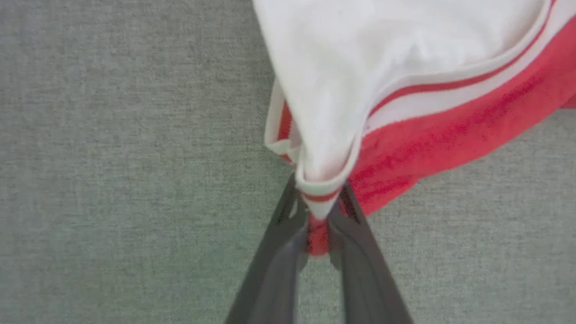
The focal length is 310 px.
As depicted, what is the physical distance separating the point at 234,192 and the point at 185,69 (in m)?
0.048

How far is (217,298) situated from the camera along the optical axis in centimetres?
12.1

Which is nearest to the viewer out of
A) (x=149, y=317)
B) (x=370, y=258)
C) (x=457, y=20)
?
(x=370, y=258)

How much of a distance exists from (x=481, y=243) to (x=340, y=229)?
0.254 ft

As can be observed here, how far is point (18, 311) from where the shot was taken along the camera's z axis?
12.3 centimetres

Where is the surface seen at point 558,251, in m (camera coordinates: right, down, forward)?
(0.113, 0.038, 0.117)

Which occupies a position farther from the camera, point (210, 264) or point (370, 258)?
point (210, 264)

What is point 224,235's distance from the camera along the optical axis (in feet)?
0.385

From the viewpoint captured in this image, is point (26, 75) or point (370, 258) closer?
point (370, 258)

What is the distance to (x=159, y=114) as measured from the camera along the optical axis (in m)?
0.113

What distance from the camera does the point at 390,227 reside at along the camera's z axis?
0.379 feet

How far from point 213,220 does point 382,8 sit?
9.9cm

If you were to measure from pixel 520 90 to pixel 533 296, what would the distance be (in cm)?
8.7

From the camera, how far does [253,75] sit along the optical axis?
0.362ft

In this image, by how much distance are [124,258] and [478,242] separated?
139 millimetres

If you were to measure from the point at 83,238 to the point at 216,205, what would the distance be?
0.173ft

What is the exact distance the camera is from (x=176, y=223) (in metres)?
0.117

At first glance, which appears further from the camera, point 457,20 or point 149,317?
point 149,317

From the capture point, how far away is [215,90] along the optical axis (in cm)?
11.1

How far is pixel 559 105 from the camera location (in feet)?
0.341

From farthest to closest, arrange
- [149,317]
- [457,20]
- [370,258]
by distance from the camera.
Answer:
[149,317] → [457,20] → [370,258]

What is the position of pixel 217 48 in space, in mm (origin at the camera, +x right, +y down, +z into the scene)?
(-25, -41, 110)

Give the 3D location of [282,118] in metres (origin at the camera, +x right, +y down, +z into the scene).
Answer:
(-0.002, -0.016, 0.109)
